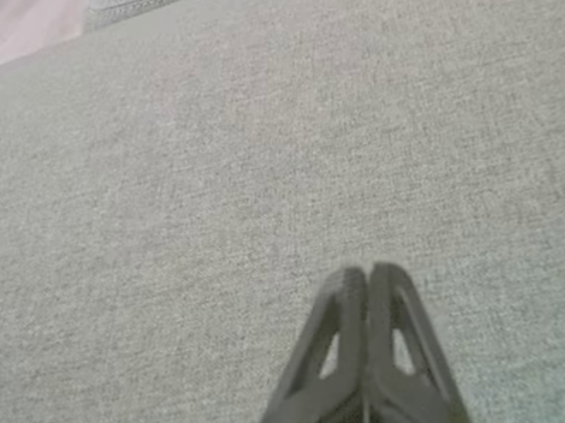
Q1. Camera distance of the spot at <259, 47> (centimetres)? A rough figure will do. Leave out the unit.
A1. 29

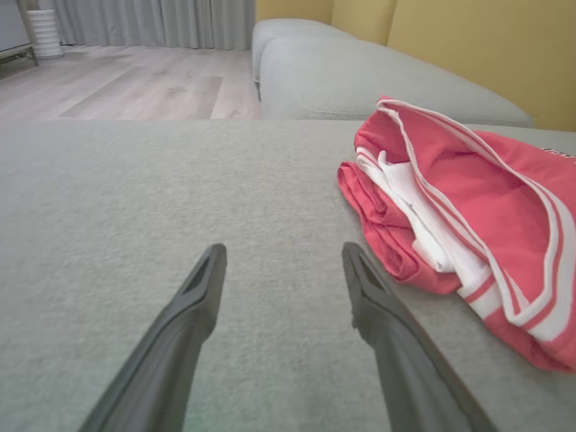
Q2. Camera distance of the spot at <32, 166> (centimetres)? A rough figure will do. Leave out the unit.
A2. 25

